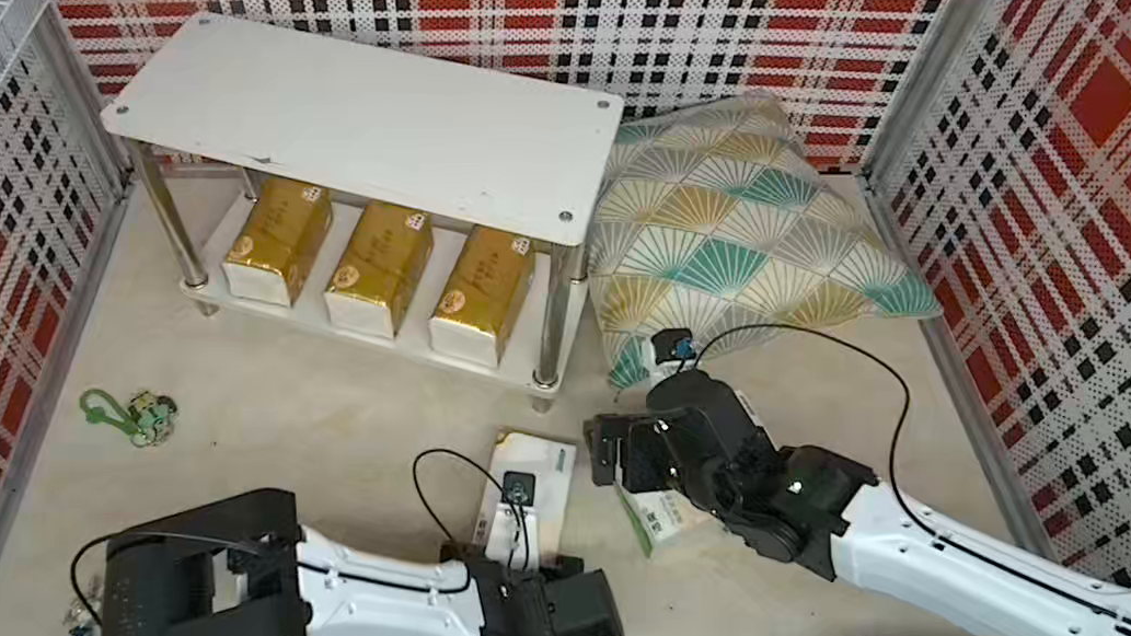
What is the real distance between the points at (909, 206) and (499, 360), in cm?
71.4
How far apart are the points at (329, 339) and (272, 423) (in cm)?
12.2
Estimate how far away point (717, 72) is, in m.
1.17
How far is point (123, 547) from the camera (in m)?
0.48
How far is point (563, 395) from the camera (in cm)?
96.1
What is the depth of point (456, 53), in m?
1.14
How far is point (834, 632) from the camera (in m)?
0.82
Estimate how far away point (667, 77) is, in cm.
118.7
